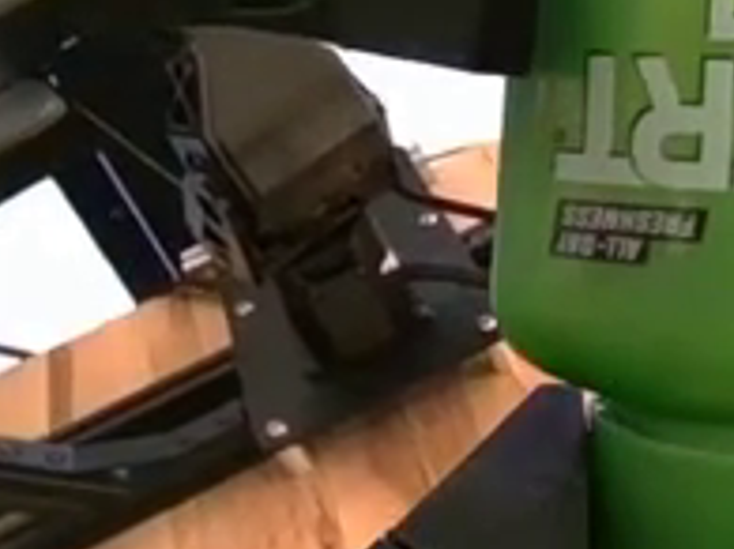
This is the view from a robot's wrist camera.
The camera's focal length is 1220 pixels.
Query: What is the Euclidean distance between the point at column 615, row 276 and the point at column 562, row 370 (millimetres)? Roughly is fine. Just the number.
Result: 10
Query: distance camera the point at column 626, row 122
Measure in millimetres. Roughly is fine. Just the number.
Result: 82
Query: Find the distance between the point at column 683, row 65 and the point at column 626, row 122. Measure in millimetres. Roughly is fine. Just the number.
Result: 6
